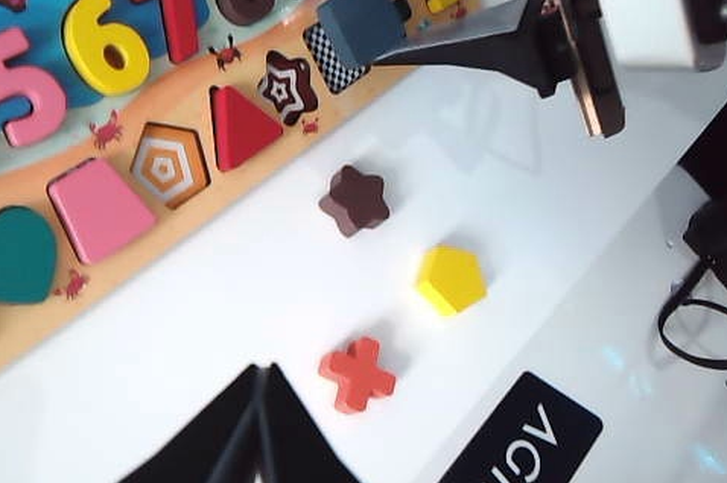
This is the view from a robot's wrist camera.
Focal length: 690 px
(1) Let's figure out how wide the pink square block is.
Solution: around 3.3 cm
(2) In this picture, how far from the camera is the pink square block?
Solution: around 28.6 cm
